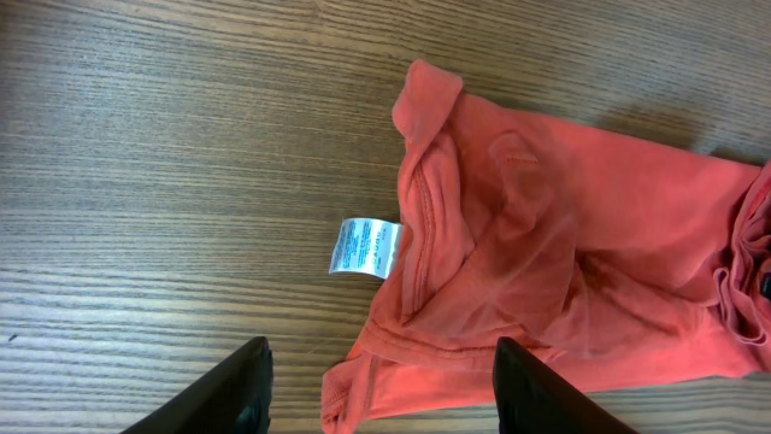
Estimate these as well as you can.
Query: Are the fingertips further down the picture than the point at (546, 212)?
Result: Yes.
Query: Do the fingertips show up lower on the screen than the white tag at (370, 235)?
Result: Yes.
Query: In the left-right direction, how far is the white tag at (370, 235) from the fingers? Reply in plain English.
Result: To line the gripper up with the white tag at (370, 235), it needs to move 0.008 m to the left.
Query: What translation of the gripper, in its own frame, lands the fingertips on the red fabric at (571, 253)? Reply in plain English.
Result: In the tool frame, the offset from the fingertips to the red fabric at (571, 253) is 0.107 m to the right, 0.044 m down and 0.121 m forward.
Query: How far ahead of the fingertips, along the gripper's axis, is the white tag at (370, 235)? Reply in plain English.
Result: Moving straight along its axis, the tool tip reaches the level of the white tag at (370, 235) after 0.124 m.
